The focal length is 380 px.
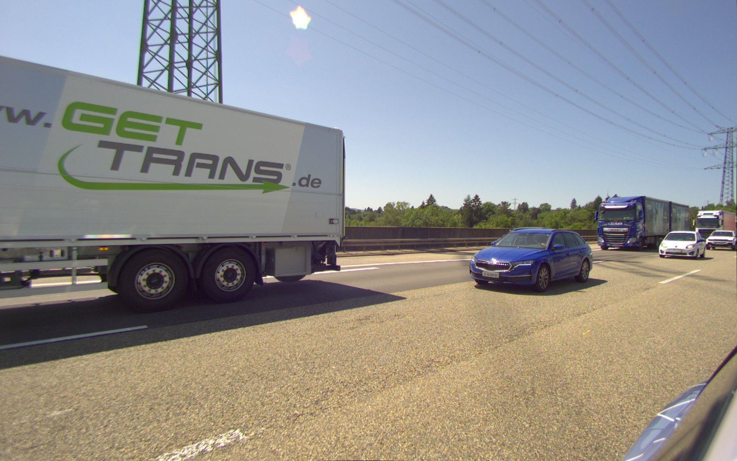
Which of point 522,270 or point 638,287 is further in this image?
point 638,287

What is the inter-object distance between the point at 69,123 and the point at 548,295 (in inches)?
367

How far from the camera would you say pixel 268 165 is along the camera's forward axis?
7723mm

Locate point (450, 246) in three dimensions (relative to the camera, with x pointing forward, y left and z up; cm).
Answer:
(2584, -586, -129)

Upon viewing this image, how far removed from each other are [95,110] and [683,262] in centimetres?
2135

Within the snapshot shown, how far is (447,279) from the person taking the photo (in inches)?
423

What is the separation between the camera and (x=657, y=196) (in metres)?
29.6

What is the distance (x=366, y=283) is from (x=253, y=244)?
10.6 feet

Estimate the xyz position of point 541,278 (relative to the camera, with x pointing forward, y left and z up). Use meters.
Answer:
(8.81, -4.13, -1.16)

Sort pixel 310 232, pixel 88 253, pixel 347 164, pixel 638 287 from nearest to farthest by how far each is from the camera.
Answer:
pixel 88 253 → pixel 310 232 → pixel 347 164 → pixel 638 287

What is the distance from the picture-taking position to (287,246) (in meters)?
8.74

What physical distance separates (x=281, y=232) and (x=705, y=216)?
62.5 m

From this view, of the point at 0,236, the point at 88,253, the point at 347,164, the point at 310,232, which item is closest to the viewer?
the point at 0,236

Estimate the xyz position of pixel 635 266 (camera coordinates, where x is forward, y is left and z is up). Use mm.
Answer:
(15249, -10873, -1538)

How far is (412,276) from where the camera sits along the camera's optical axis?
36.9 ft

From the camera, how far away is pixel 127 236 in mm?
6103

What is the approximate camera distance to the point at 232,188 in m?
7.25

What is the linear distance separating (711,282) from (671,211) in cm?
2768

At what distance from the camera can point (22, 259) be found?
563cm

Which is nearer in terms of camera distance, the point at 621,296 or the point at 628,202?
the point at 621,296

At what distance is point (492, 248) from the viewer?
970cm

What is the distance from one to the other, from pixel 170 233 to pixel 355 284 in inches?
184

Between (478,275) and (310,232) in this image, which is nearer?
(310,232)
